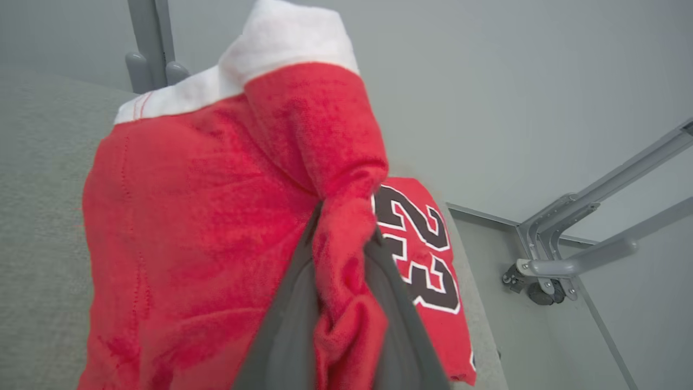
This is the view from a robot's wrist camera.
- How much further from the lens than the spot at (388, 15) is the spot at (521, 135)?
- ~7.1 in
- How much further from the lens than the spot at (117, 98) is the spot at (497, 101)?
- ~12.3 in
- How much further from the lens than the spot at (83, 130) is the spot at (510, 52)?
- ~10.8 in
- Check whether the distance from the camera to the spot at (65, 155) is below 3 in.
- no
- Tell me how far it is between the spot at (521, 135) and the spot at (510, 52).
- ~8.6 in
